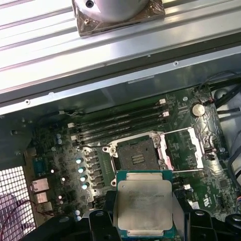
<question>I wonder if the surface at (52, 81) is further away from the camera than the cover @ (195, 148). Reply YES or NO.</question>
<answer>NO</answer>
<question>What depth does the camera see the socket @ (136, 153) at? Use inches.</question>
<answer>Roughly 12.4 inches</answer>
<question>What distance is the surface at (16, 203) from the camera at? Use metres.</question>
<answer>Roughly 0.260 metres</answer>
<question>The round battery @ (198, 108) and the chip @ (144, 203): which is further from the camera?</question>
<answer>The round battery</answer>
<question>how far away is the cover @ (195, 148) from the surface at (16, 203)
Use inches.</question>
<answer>Roughly 10.4 inches</answer>
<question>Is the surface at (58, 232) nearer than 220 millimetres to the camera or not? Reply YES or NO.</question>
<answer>YES</answer>
